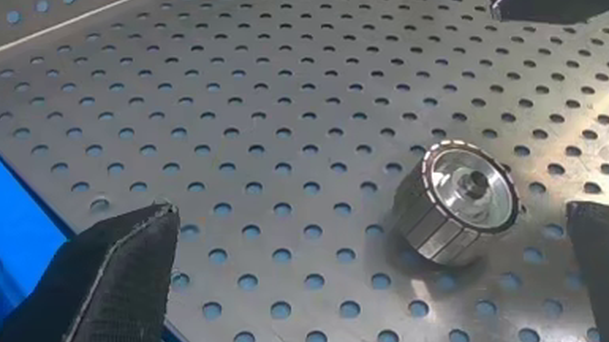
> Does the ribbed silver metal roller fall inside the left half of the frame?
No
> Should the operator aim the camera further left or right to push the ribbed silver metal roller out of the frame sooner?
Left
